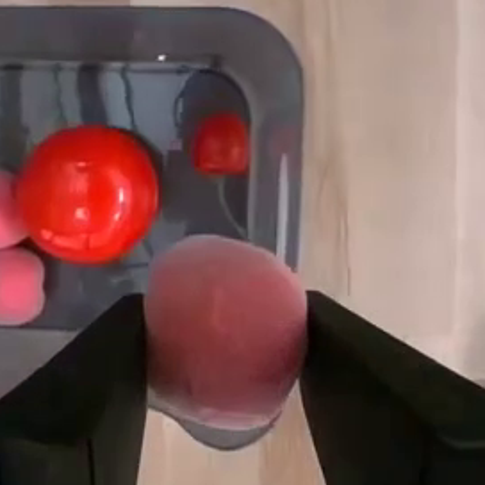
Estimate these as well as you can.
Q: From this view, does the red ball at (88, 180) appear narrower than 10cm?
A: Yes
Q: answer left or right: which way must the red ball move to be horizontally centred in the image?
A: right
